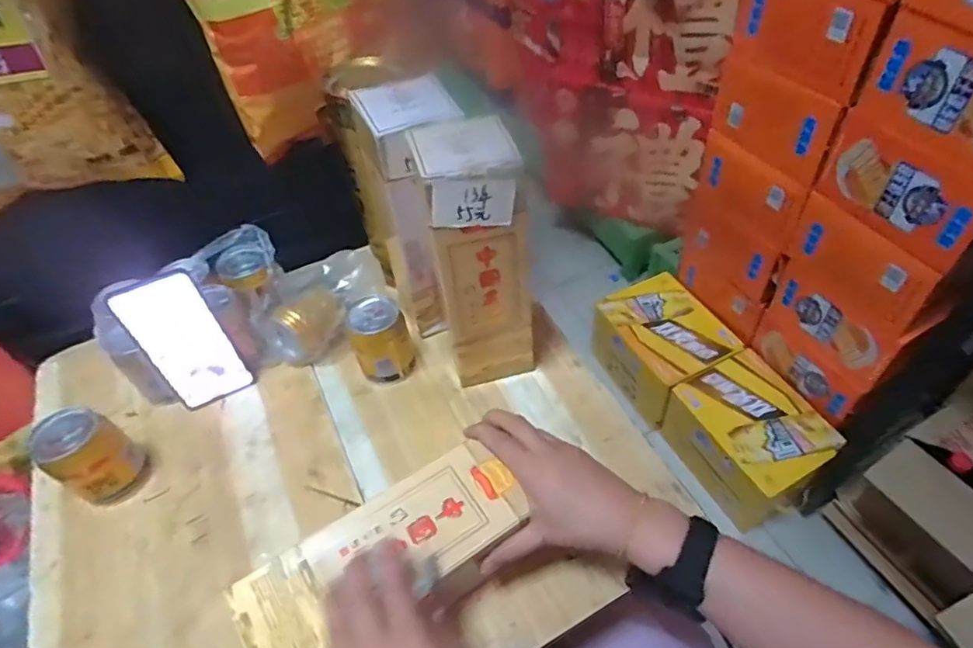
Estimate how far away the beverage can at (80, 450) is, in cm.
55.4
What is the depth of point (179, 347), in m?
0.607
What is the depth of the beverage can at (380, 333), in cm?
65.2
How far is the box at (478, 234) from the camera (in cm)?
59.9
